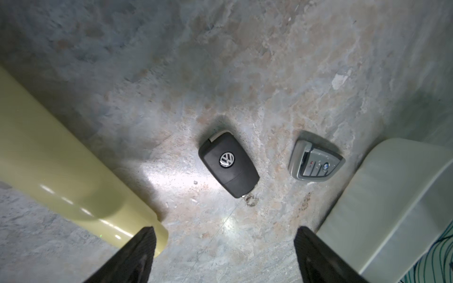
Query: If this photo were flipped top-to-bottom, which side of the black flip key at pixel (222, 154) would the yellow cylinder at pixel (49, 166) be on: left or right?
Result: Left.
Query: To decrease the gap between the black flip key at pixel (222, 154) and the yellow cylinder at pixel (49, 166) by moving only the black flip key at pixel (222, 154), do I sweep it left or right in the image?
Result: Left.
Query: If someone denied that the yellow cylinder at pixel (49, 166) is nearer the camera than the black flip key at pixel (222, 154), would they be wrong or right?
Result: Wrong.
